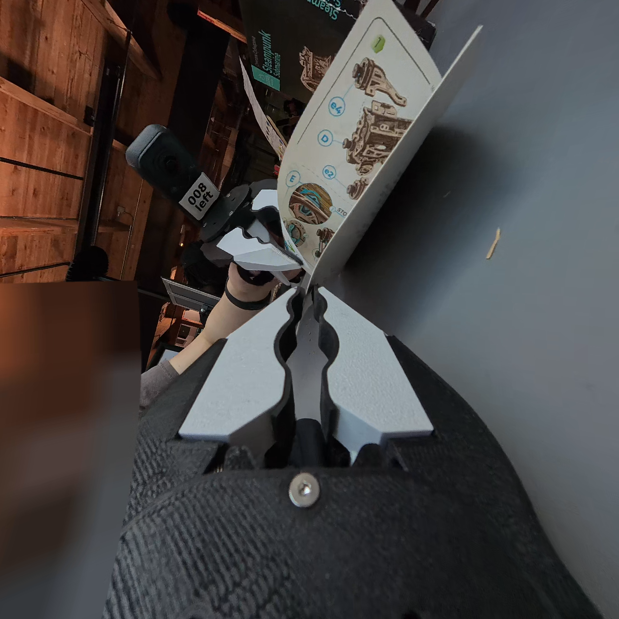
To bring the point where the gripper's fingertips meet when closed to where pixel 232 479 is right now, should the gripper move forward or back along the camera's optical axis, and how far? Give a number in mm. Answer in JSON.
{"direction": "back", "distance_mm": 101}

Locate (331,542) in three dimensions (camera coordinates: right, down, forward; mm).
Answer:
(4, 39, 43)

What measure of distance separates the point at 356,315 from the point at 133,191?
5951 mm

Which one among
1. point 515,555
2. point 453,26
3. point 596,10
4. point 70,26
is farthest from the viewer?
point 70,26

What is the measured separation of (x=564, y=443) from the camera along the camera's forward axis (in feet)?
0.212

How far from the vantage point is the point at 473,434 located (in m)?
0.064

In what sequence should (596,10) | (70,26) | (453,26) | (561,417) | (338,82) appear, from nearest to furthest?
1. (561,417)
2. (596,10)
3. (338,82)
4. (453,26)
5. (70,26)

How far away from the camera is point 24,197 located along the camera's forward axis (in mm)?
2917

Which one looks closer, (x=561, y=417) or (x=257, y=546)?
(x=257, y=546)

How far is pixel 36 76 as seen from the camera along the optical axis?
2.615 m

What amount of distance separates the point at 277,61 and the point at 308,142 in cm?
25.5

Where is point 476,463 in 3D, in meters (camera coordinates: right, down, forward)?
(0.037, 0.034, 0.058)

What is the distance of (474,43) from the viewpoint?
0.300 feet

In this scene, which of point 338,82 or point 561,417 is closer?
point 561,417

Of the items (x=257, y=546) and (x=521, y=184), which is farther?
(x=521, y=184)

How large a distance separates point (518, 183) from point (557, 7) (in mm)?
81

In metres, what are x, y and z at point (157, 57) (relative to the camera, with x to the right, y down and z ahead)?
(-2.376, -3.942, 4.069)

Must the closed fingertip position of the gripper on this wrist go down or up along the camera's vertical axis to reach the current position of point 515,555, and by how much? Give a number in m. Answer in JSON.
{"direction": "down", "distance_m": 0.053}

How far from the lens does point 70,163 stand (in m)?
3.361

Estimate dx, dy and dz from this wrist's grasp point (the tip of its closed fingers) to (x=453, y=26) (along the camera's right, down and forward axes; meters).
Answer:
(0.112, -0.204, 0.046)

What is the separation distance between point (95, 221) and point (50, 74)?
150.9 cm

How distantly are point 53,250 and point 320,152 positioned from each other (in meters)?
4.941

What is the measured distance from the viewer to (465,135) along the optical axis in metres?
0.141

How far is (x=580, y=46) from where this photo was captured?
9.3 cm

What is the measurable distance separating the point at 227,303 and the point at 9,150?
3.938 meters

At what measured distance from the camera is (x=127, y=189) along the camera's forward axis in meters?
4.629

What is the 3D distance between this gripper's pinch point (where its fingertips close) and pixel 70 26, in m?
4.739
